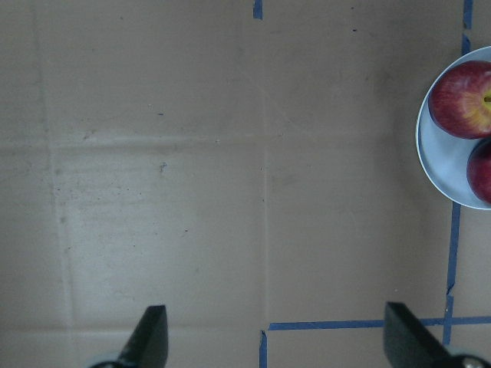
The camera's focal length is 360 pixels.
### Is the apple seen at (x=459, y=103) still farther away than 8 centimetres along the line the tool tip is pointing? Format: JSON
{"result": true}

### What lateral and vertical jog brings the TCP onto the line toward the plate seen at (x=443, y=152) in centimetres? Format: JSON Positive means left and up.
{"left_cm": -21.3, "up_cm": 6.9}

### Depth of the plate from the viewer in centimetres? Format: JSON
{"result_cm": 41.1}

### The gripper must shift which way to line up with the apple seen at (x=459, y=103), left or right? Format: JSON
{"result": "right"}

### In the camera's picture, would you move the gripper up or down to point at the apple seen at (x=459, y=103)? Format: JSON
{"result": "up"}

